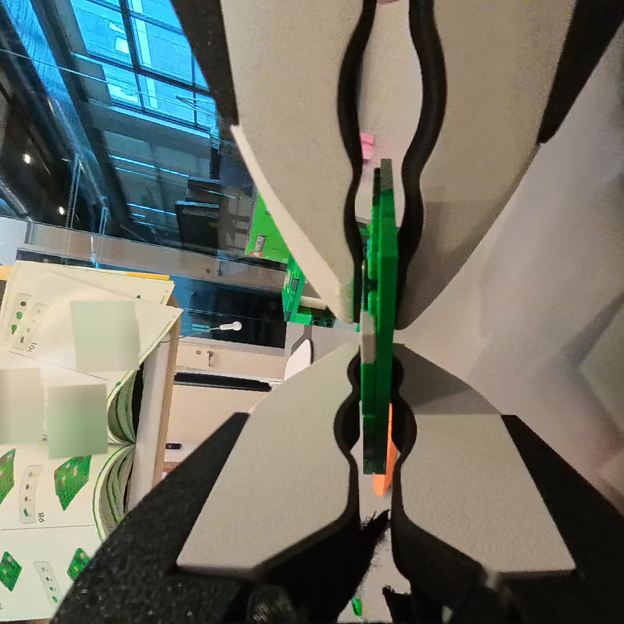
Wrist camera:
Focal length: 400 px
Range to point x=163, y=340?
about 47.0cm
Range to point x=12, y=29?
about 421.4cm
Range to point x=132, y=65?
about 523.5cm
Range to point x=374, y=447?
about 10.0cm
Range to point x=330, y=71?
about 8.7cm
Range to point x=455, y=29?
about 8.0cm
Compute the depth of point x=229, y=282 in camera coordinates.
about 414.0cm
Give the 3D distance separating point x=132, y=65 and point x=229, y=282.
about 280.9cm
